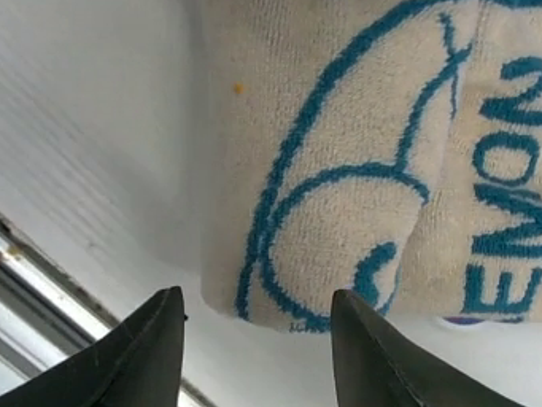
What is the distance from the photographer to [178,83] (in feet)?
0.778

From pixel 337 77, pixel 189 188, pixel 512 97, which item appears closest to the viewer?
pixel 337 77

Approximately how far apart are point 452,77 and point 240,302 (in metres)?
0.094

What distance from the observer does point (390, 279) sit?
0.190 meters

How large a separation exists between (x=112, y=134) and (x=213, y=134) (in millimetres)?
60

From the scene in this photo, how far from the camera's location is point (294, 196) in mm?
183

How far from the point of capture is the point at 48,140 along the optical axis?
234mm

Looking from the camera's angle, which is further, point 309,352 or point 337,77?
point 309,352

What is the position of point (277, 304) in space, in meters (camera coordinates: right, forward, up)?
(0.002, 0.187, -0.030)

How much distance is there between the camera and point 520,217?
0.721 feet

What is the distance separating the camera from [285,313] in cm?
18.7

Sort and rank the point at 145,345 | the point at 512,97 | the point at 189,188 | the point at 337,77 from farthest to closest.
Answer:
the point at 189,188, the point at 512,97, the point at 337,77, the point at 145,345

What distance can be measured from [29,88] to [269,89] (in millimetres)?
100

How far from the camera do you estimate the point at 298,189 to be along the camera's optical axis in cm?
18.3

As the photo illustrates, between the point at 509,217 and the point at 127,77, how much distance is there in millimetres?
147

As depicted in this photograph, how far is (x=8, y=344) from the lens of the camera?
245 millimetres

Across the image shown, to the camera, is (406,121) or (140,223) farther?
(140,223)

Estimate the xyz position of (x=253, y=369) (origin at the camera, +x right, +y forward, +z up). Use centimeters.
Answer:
(-0.7, 26.5, -7.1)

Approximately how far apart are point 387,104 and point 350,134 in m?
0.014

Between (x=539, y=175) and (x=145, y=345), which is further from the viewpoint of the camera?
(x=539, y=175)

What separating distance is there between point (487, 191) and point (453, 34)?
61 millimetres

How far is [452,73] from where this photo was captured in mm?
192

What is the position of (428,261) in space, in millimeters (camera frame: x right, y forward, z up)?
(56, 224, -21)
